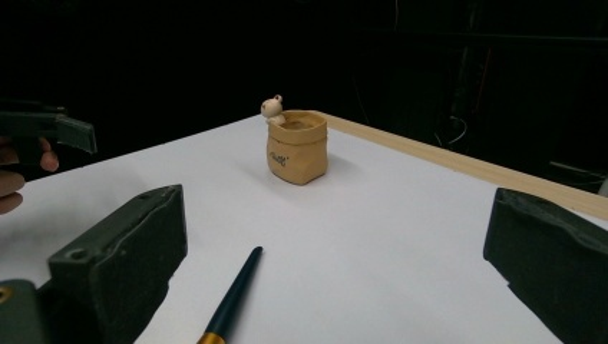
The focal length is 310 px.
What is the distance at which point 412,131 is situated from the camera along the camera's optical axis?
1.653 m

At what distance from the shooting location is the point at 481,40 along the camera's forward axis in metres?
0.982

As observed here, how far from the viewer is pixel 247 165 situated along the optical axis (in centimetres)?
45.9

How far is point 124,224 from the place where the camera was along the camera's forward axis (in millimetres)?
64

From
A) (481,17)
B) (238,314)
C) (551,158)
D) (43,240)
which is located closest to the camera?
(238,314)

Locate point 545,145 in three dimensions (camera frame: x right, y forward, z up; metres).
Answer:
(1.025, 1.302, 0.116)

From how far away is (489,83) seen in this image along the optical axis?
5.238ft

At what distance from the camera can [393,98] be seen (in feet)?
5.418

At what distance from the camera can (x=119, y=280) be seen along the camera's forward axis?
60mm

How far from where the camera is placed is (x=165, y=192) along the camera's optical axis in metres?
0.078

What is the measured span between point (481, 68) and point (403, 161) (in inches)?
59.01

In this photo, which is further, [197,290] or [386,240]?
[386,240]

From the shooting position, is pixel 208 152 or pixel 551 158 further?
pixel 551 158

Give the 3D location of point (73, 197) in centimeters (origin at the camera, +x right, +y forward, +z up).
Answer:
(-30.1, 40.6, -3.2)

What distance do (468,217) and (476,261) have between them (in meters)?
0.067

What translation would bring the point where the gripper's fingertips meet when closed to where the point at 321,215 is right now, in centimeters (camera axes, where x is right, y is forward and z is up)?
(1.2, 23.2, -3.9)

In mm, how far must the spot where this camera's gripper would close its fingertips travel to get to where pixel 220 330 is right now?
157

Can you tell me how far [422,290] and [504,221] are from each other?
201mm

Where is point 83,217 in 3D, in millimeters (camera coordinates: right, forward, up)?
(-260, 366, -53)

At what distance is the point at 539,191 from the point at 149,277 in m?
0.461

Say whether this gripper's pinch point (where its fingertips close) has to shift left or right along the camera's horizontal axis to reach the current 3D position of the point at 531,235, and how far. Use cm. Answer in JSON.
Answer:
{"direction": "right", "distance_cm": 4.1}

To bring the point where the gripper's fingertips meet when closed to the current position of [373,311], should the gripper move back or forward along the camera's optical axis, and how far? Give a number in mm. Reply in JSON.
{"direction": "forward", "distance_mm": 123}

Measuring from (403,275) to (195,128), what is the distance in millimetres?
817

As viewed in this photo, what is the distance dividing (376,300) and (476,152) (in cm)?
170.6

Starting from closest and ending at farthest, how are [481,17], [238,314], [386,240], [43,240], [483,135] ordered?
[238,314]
[386,240]
[43,240]
[481,17]
[483,135]

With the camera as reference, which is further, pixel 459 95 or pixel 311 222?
pixel 459 95

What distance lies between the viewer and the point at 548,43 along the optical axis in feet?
2.846
